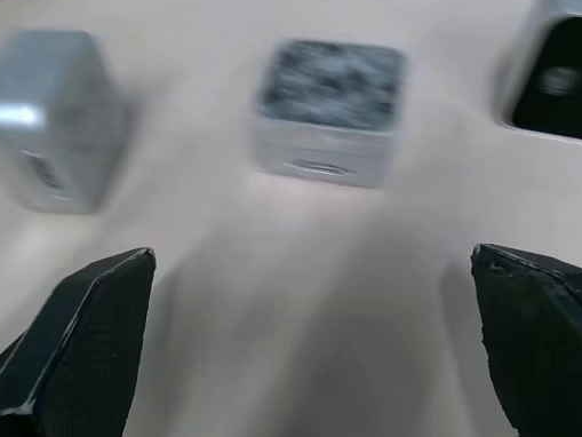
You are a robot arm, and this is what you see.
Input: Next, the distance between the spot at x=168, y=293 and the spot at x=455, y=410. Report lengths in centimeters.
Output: 7.4 cm.
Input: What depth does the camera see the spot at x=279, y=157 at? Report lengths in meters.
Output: 0.136 m.
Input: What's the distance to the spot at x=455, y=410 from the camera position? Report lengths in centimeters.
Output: 9.9 cm.
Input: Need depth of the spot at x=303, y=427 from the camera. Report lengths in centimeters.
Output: 9.7 cm.
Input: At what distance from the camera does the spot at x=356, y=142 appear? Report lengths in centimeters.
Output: 12.5 cm.
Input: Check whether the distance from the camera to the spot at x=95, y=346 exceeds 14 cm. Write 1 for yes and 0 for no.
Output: 0
